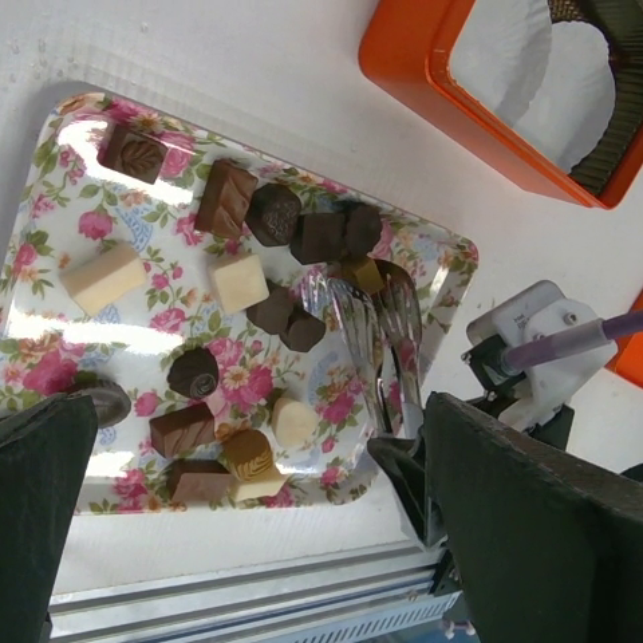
> If this photo were placed immediately to the right of another photo, would the flowered tray at column 87, row 208 be closer to the join than to this photo's outer edge?
yes
> Would you need to add to the flowered tray at column 87, row 208's x-coordinate to reach the centre's x?
yes
